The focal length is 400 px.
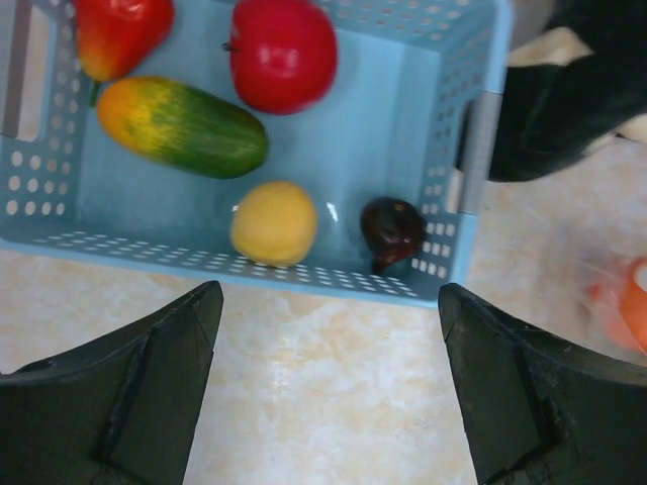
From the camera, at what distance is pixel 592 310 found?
1.185ft

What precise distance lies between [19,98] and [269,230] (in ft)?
0.556

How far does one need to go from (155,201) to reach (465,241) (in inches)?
9.19

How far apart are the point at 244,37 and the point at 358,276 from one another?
0.598 feet

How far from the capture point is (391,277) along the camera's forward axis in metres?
0.320

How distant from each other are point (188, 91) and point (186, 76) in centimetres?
6.3

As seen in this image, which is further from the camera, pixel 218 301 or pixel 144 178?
pixel 144 178

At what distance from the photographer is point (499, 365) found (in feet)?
0.316

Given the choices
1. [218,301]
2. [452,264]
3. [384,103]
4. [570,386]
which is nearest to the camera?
[570,386]

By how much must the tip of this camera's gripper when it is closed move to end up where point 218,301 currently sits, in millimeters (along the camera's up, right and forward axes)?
(-3, -43, 2)

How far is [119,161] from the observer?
304 mm

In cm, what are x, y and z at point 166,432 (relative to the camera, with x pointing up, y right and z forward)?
(-4.9, -4.2, 10.1)

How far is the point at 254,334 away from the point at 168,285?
3.17 inches

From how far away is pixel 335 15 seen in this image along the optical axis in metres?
0.296

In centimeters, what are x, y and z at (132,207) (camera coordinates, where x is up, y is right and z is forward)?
(2.8, -15.3, 30.8)

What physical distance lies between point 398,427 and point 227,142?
0.278 m

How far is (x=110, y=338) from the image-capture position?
9.3cm

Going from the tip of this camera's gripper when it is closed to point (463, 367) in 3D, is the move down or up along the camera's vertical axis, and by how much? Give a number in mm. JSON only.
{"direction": "down", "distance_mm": 19}

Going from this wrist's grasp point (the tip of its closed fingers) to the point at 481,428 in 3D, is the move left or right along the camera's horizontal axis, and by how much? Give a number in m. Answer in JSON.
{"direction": "right", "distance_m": 0.041}

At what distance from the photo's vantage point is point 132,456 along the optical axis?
8.4 centimetres

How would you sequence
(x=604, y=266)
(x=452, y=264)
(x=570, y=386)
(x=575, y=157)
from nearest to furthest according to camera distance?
1. (x=570, y=386)
2. (x=452, y=264)
3. (x=575, y=157)
4. (x=604, y=266)

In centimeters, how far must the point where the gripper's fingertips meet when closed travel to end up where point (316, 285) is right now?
10.3

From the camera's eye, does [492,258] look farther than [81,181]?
Yes

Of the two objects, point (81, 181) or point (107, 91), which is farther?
point (81, 181)

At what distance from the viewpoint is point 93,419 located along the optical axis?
0.071 metres

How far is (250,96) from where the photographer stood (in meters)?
0.263

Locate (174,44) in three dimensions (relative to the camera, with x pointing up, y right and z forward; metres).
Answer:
(0.153, -0.119, 0.302)
